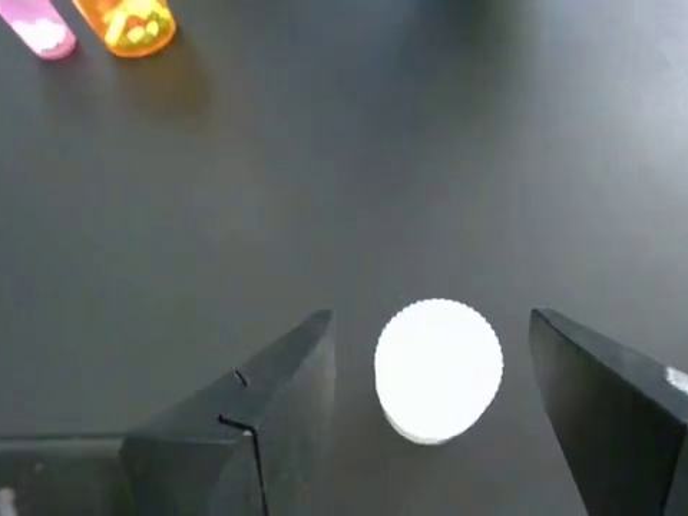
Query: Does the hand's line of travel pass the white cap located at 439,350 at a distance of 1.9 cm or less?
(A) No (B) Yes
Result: B
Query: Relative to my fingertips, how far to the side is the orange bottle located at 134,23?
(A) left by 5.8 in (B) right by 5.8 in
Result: A
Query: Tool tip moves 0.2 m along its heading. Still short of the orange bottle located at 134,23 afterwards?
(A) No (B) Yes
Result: A
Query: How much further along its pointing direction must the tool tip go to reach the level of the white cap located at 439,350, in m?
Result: 0.006 m.
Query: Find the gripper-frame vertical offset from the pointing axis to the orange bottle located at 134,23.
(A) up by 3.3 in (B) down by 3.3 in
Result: A
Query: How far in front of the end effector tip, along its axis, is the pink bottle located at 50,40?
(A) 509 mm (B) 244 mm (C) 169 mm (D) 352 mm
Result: C
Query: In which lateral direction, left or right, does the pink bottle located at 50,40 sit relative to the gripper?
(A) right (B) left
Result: B
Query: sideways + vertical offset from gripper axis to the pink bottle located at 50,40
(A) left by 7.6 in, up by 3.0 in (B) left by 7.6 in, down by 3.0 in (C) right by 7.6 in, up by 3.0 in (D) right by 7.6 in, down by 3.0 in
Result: A
